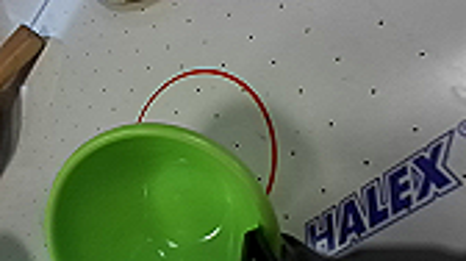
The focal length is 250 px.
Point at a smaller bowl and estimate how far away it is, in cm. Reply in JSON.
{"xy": [153, 204], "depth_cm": 14.7}
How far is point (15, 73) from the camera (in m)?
0.309
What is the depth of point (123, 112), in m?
0.222
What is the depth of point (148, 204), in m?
0.147
